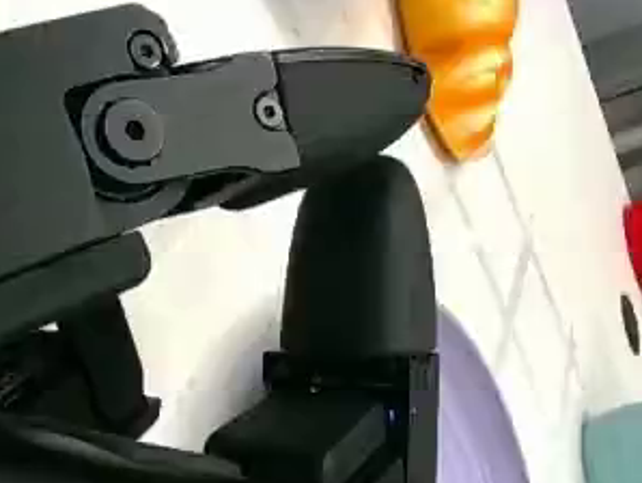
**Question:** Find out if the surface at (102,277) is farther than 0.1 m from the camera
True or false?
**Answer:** False.

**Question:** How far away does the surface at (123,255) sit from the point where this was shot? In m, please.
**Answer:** 0.086 m.

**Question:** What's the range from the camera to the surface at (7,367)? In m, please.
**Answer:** 0.112 m.

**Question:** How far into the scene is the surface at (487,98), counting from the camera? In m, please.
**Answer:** 0.436 m.

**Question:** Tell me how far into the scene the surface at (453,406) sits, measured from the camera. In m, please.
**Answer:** 0.370 m.

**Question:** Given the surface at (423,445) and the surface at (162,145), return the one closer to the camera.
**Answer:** The surface at (162,145).

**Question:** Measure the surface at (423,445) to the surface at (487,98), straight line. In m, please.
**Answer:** 0.344 m.

